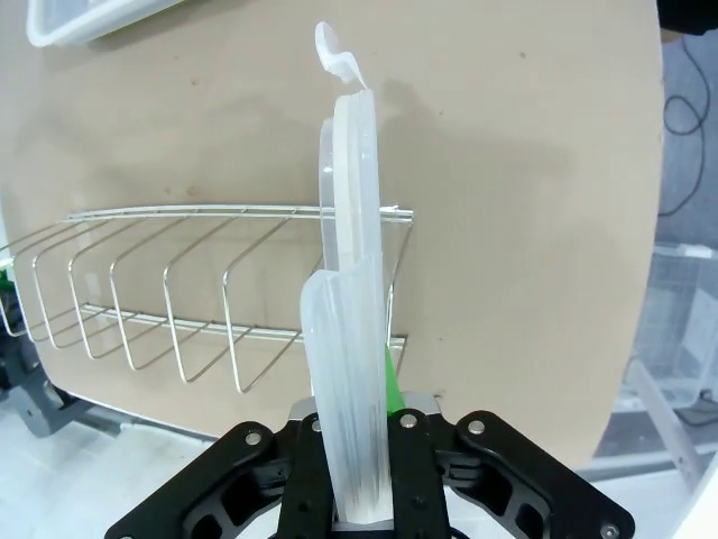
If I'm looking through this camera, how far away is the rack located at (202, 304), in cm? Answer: Approximately 30.3 cm.
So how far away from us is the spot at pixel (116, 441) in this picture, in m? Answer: Approximately 1.548 m.
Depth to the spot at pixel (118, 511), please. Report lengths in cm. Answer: Approximately 118.7 cm.
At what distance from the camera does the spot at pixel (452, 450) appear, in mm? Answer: Approximately 98 mm.
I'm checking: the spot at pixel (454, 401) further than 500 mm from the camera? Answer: Nope.
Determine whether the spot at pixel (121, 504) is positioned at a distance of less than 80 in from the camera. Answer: Yep.
